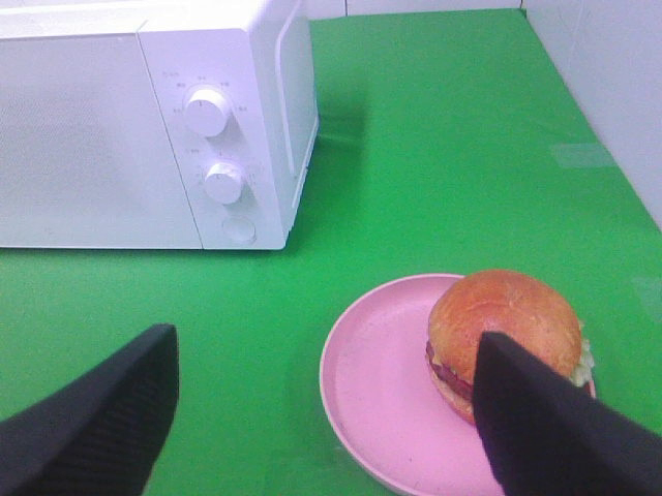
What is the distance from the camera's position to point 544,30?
894 mm

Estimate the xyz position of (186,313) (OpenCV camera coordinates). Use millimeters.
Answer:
(-141, 83, 506)

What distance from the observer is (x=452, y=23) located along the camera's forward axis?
3.425 feet

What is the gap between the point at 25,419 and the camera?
0.251ft

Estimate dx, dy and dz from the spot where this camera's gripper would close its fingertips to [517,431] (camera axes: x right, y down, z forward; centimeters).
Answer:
(3.5, 0.7, -2.1)

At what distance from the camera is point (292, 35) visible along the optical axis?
0.556 meters

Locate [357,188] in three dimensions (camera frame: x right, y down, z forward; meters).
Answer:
(0.032, -0.050, 0.641)

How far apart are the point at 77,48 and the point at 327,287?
304mm

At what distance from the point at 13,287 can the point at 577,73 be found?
78.3 cm

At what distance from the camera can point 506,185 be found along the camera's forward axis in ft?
2.039

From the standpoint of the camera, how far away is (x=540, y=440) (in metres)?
0.092

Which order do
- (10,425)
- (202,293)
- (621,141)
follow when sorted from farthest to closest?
(621,141) → (202,293) → (10,425)

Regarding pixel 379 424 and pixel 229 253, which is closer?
pixel 379 424

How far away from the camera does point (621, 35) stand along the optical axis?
2.082 ft

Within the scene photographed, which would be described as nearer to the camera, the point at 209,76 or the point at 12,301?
the point at 209,76

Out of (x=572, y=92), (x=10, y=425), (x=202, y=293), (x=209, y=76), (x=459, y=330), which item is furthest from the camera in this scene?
(x=572, y=92)

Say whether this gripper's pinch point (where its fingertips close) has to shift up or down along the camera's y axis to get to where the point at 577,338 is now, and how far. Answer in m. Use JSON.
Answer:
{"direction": "down", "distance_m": 0.041}

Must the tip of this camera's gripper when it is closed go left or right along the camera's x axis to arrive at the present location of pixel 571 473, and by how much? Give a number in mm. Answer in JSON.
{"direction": "right", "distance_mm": 37}

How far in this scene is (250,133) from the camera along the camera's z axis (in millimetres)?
464

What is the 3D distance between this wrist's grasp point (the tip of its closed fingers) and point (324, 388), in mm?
301

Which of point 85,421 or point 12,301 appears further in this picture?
point 12,301

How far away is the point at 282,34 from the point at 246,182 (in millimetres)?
152

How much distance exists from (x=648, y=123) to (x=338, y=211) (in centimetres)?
35.7

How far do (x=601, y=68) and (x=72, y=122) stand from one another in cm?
63.8

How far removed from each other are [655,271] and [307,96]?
0.428 m

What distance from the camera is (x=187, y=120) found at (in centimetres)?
44.4

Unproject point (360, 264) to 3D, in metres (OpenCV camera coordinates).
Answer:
(0.030, 0.037, 0.537)
